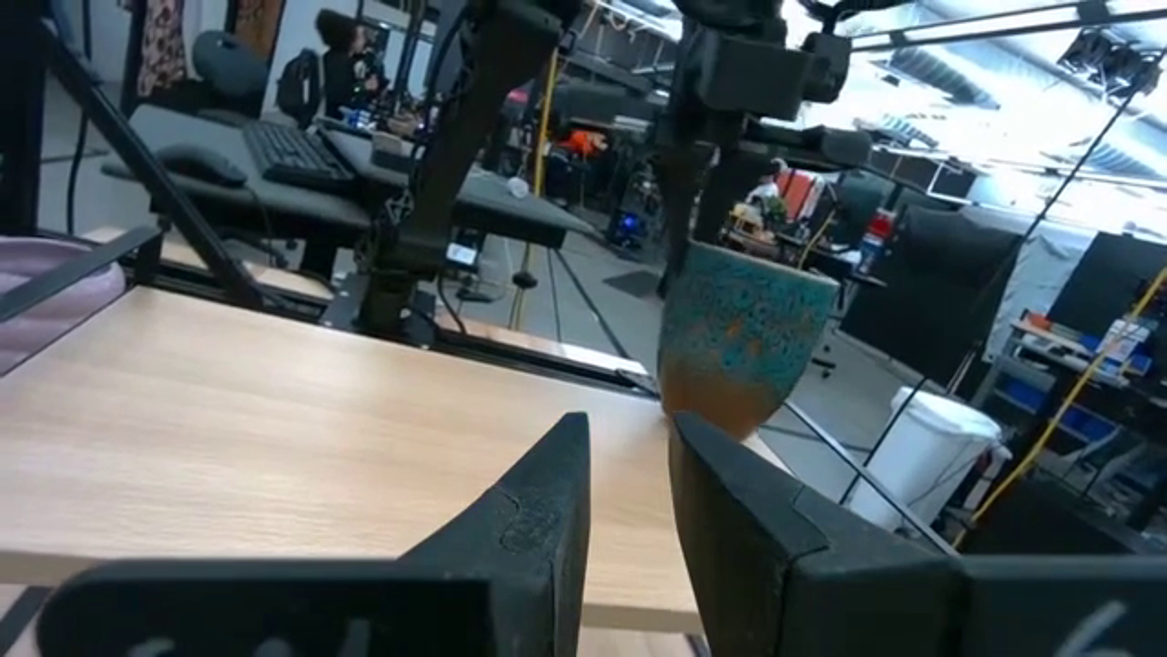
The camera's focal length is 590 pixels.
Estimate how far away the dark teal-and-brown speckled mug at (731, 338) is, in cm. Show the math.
Physical span ≈ 9.3 cm
Endpoints: (662, 313), (805, 366)
Span in the image = sqrt((805 - 662)^2 + (366 - 313)^2) = 153 px
Depth = focal length * physical span / span in the image = 590 * 9.3 / 153 = 35.9 cm
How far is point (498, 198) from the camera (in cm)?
114.1
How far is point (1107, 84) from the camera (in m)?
3.75
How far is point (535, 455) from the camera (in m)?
0.09
